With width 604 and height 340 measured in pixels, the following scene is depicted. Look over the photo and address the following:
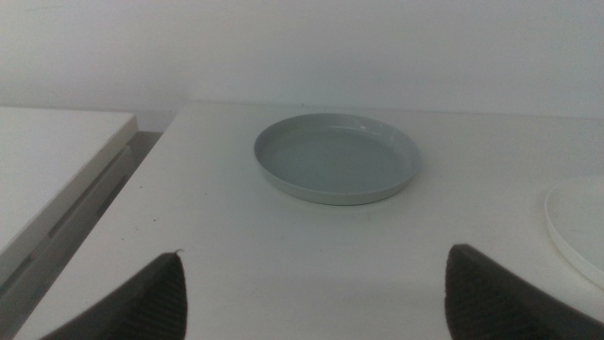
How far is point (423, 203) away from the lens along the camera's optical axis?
419 mm

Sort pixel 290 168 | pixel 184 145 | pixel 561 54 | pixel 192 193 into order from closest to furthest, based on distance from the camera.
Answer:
pixel 192 193 → pixel 290 168 → pixel 184 145 → pixel 561 54

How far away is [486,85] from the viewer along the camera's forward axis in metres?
0.591

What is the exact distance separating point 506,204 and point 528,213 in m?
0.021

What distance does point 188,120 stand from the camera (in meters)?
0.566

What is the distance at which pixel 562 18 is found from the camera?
540 mm

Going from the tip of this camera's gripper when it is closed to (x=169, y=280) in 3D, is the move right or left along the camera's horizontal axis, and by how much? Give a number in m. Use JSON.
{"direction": "left", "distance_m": 0.037}

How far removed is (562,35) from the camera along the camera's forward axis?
1.808ft

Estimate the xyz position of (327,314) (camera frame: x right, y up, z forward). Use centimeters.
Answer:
(1.4, -10.0, 30.1)

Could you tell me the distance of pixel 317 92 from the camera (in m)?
0.607

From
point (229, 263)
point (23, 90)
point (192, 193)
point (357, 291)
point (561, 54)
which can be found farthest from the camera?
point (23, 90)

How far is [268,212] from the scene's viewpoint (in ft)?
1.312

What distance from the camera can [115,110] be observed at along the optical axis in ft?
2.089

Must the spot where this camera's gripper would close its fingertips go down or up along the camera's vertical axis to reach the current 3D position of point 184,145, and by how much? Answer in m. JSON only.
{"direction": "up", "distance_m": 0.060}

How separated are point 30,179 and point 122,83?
0.748 feet

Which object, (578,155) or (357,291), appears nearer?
(357,291)

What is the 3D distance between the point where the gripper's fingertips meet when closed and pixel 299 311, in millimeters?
196

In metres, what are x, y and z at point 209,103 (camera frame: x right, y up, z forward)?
(-0.141, 0.100, 0.618)

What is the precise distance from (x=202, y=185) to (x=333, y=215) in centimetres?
13.8

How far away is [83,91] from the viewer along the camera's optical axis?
62.3 cm

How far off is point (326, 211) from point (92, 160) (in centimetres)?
26.6

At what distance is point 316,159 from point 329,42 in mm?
181

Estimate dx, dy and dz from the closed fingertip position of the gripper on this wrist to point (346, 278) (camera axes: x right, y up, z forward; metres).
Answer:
(0.027, -0.054, 0.213)

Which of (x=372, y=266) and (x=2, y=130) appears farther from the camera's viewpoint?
(x=2, y=130)

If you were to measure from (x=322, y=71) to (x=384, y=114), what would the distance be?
0.106 metres

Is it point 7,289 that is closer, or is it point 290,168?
point 7,289

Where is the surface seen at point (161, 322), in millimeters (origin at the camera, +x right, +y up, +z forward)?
(-34, -35, 100)
